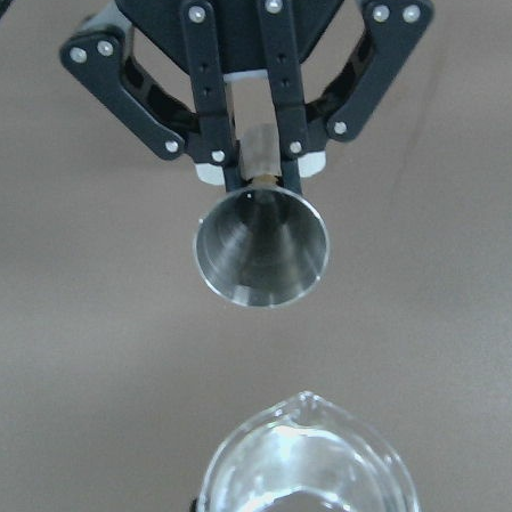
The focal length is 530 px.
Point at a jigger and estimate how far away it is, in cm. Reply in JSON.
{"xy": [260, 250], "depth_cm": 22.2}
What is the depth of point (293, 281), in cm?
20.6
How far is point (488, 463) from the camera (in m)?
0.367
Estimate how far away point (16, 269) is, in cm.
37.9
